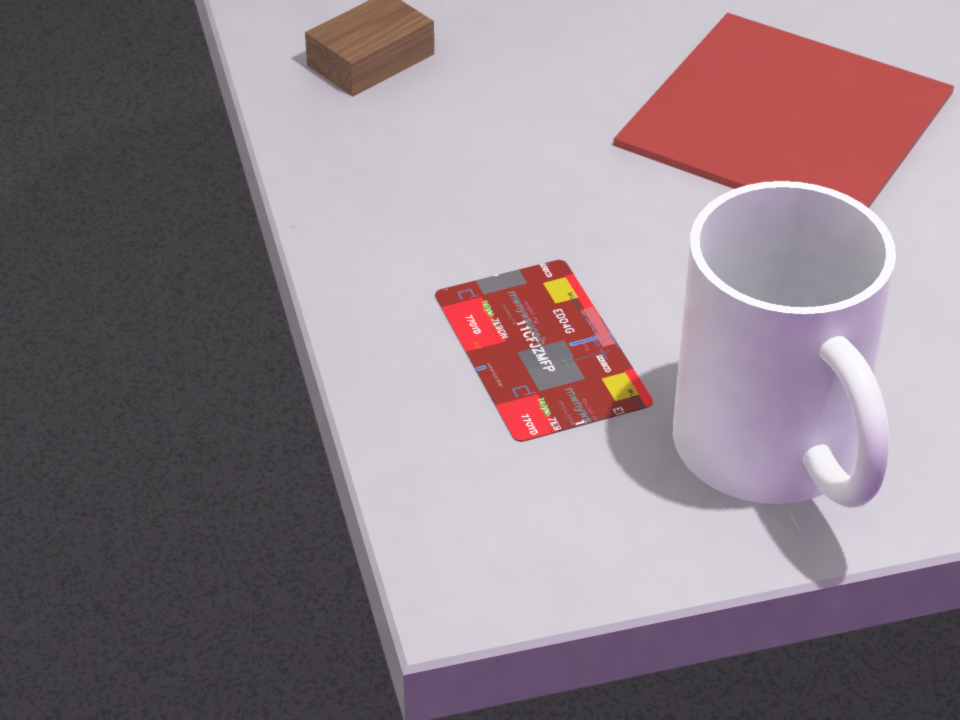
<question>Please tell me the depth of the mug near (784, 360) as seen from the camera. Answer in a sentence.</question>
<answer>From the lens, the mug near (784, 360) is about 0.674 m away.</answer>
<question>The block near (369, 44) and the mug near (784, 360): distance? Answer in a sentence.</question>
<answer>In the real scene, the block near (369, 44) and the mug near (784, 360) are separated by 0.291 m, point to point.</answer>
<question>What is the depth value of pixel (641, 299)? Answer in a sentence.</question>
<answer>From where the picture was taken, pixel (641, 299) is about 0.797 m away.</answer>
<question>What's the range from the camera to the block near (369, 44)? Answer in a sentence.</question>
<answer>Looking through the camera, the block near (369, 44) is about 0.888 m away.</answer>
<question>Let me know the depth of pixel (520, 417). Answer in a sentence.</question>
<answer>The distance from the camera to pixel (520, 417) is 0.749 m.</answer>
